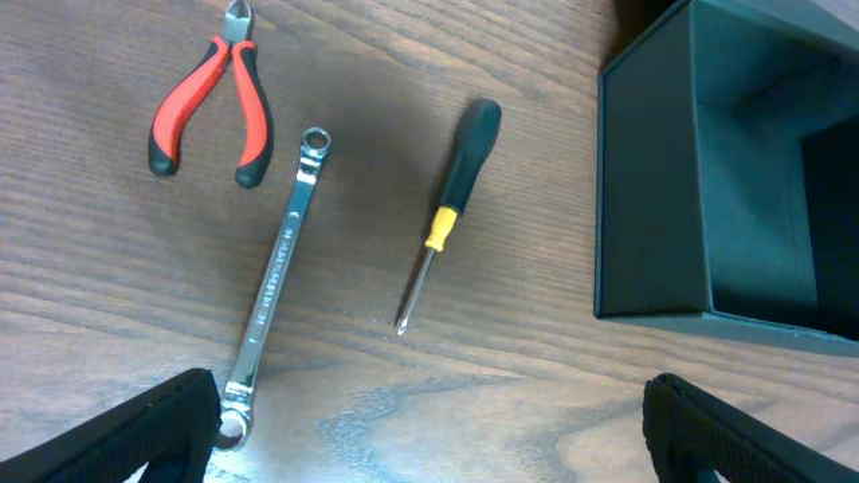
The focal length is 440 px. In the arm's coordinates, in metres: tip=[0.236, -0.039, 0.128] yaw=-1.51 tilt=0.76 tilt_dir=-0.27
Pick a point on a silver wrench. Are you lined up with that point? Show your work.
Silver wrench: pixel (236, 401)
Where the gripper would land if it went straight down: (349, 371)
Error right in the picture ≈ -0.052 m
Error up in the picture ≈ -0.013 m
Picture right, in the arm's axes = (cos(yaw), sin(yaw)) = (cos(-1.51), sin(-1.51)) = (0.061, -0.998)
Picture up, in the arm's axes = (-sin(yaw), cos(yaw)) = (0.998, 0.061)
Move = error right · picture right + error up · picture up = -0.052 · (0.061, -0.998) + (-0.013) · (0.998, 0.061) = (-0.016, 0.051) m
Target = tip + move = (0.236, -0.039) + (-0.016, 0.051) = (0.220, 0.012) m
Distance to move = √((-0.016)² + 0.051²) = 0.053 m
Lined up (within 0.02 m)? 0.053 ≥ 0.02, so no
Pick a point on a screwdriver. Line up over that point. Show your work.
Screwdriver: pixel (478, 128)
Where the gripper would land if it went straight down: (349, 371)
Error right in the picture ≈ 0.065 m
Error up in the picture ≈ 0.139 m
Picture right, in the arm's axes = (cos(yaw), sin(yaw)) = (cos(-1.51), sin(-1.51)) = (0.061, -0.998)
Picture up, in the arm's axes = (-sin(yaw), cos(yaw)) = (0.998, 0.061)
Move = error right · picture right + error up · picture up = 0.065 · (0.061, -0.998) + 0.139 · (0.998, 0.061) = (0.143, -0.056) m
Target = tip + move = (0.236, -0.039) + (0.143, -0.056) = (0.379, -0.095) m
Distance to move = √(0.143² + (-0.056)²) = 0.154 m
Lined up before moving (within 0.02 m)? 0.154 ≥ 0.02, so no
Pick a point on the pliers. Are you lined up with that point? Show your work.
Pliers: pixel (183, 101)
Where the gripper would land if it went straight down: (349, 371)
Error right in the picture ≈ -0.093 m
Error up in the picture ≈ 0.133 m
Picture right, in the arm's axes = (cos(yaw), sin(yaw)) = (cos(-1.51), sin(-1.51)) = (0.061, -0.998)
Picture up, in the arm's axes = (-sin(yaw), cos(yaw)) = (0.998, 0.061)
Move = error right · picture right + error up · picture up = -0.093 · (0.061, -0.998) + 0.133 · (0.998, 0.061) = (0.127, 0.101) m
Target = tip + move = (0.236, -0.039) + (0.127, 0.101) = (0.363, 0.062) m
Distance to move = √(0.127² + 0.101²) = 0.162 m
Lined up (within 0.02 m)? 0.162 ≥ 0.02, so no
